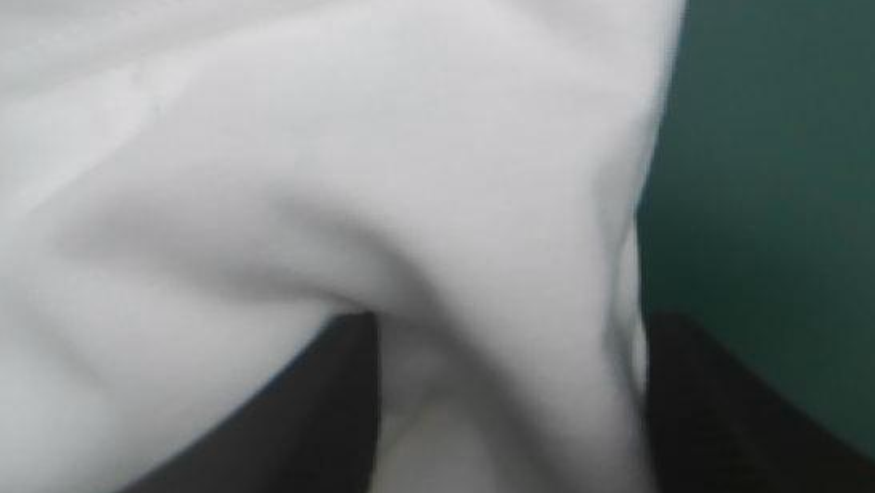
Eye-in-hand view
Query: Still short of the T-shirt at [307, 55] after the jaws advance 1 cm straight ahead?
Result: Yep
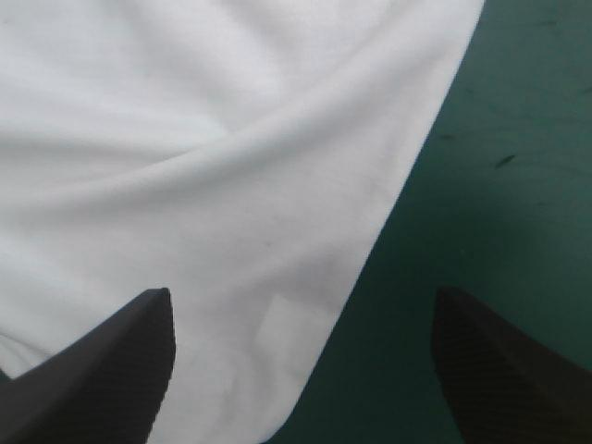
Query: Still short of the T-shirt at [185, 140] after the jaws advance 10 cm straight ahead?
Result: Nope
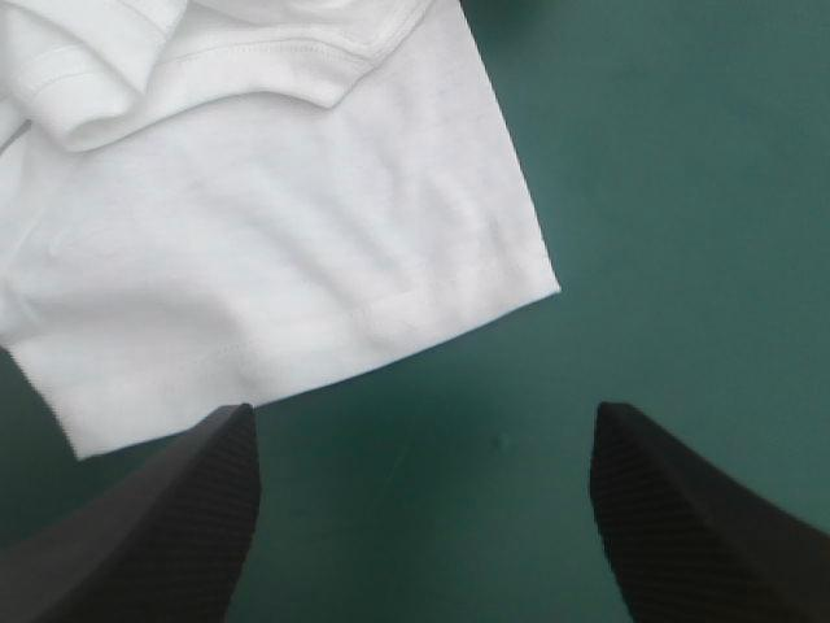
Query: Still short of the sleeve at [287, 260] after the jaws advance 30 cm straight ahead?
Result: Nope
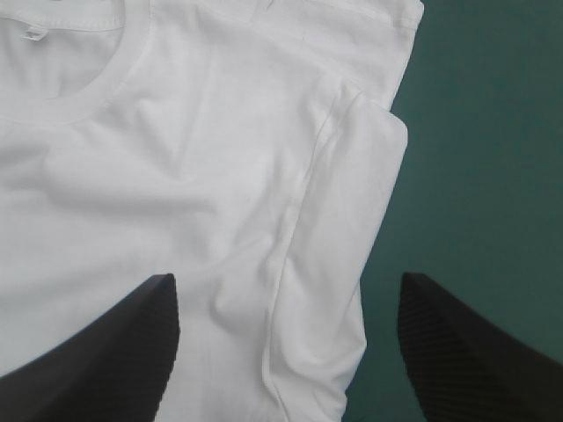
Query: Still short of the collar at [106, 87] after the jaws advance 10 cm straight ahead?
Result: Yep
